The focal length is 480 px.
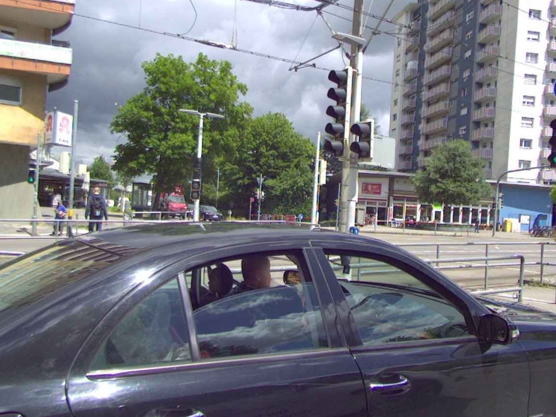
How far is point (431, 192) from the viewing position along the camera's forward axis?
49.5m

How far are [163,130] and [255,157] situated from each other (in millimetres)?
33989

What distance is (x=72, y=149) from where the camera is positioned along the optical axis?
14004 mm

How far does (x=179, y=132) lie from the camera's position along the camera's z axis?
91.1 feet

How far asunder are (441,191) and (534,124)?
1004 inches

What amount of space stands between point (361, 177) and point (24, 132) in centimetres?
4312

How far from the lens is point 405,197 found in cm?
5927

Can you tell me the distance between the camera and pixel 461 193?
48.4 metres

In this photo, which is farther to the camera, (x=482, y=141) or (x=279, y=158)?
(x=482, y=141)

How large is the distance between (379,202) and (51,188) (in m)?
38.6

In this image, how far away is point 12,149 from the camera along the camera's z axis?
932 inches

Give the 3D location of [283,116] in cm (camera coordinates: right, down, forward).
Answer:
(72, -1189, 6461)

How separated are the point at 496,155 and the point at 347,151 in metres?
65.4

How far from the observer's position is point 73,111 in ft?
45.6

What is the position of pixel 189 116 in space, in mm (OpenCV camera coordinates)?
(-5550, -5482, 29794)

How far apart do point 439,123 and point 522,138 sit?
1453 centimetres

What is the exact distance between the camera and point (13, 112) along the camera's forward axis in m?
22.6

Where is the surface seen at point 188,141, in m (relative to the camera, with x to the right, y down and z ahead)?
(-5.35, -3.84, 28.54)

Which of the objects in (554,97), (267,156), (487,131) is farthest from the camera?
(487,131)

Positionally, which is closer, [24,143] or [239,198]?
[24,143]

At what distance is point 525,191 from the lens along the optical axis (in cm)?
6134

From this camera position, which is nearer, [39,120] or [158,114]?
[39,120]

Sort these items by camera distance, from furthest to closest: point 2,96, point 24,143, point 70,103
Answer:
point 24,143 > point 2,96 > point 70,103
